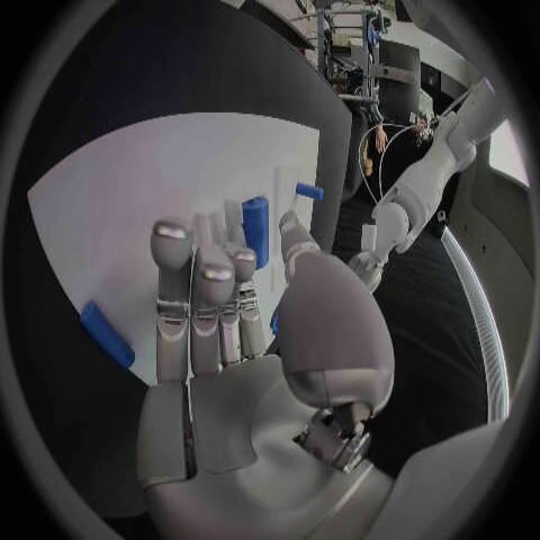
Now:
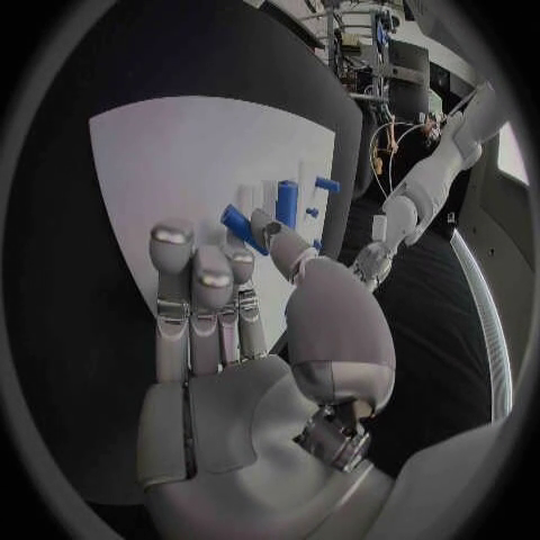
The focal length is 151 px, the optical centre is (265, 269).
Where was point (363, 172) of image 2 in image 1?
[353, 174]
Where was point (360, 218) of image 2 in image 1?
[351, 220]
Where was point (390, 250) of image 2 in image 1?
[381, 259]
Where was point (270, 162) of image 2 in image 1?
[238, 177]
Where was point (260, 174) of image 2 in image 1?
[225, 193]
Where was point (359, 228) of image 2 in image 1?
[350, 229]
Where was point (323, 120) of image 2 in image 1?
[305, 123]
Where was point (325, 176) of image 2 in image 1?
[309, 182]
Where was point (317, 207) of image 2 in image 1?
[300, 217]
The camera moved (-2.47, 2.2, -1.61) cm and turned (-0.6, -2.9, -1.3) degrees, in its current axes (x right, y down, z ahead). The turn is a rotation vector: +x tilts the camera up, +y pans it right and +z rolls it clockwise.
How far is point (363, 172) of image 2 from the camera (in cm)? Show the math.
Match in image 1: (353, 174)
Lens distortion: too large to triangulate
Estimated depth: about 109.6 cm
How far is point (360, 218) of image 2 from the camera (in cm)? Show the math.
Match in image 1: (351, 220)
Lens distortion: too large to triangulate
Estimated depth: about 163.8 cm
